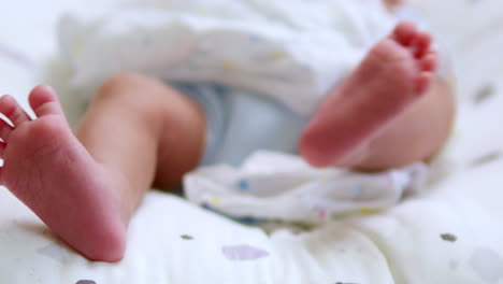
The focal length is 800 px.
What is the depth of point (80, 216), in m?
0.301
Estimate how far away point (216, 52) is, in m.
0.430
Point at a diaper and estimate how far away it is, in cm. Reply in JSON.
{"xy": [243, 123], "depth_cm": 42.7}
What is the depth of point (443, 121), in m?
0.425
